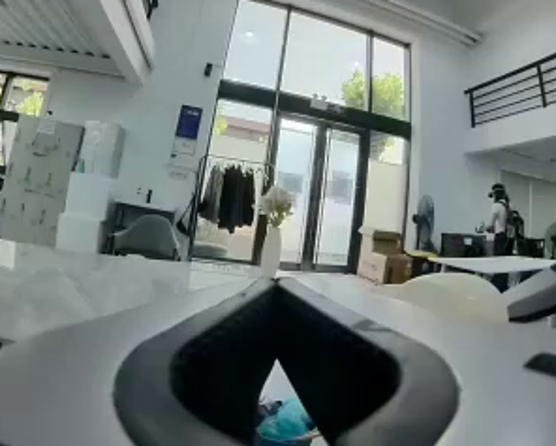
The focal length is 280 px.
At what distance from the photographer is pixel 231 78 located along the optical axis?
12.761ft

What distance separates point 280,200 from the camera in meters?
1.07

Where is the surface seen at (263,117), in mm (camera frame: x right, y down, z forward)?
(-215, -1587, 4100)

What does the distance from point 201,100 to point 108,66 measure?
144.6cm

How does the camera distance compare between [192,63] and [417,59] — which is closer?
[192,63]

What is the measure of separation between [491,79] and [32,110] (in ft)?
26.24

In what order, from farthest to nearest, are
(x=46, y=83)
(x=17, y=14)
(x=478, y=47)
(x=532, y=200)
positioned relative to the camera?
1. (x=532, y=200)
2. (x=478, y=47)
3. (x=46, y=83)
4. (x=17, y=14)

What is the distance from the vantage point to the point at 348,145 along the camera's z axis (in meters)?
4.52

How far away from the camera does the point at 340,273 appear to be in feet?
15.32

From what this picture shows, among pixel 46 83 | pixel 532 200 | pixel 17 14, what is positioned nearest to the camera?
pixel 17 14

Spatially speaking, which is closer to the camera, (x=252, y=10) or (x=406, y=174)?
(x=252, y=10)

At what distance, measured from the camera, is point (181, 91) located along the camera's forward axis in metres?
3.51

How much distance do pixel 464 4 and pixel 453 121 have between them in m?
2.66

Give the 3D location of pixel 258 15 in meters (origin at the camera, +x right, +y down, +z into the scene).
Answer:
(-0.326, -3.413, 3.890)

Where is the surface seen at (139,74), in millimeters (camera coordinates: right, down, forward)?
(-1818, -1841, 3090)

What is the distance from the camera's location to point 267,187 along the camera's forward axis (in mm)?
4192

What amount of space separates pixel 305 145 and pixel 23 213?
4018 mm

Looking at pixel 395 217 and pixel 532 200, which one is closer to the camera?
pixel 395 217

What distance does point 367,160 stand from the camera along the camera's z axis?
4.62m

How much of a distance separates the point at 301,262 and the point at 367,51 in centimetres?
392.8

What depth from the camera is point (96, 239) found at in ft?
9.83

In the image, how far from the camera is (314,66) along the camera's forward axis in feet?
13.91

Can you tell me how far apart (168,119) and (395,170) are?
3861 millimetres
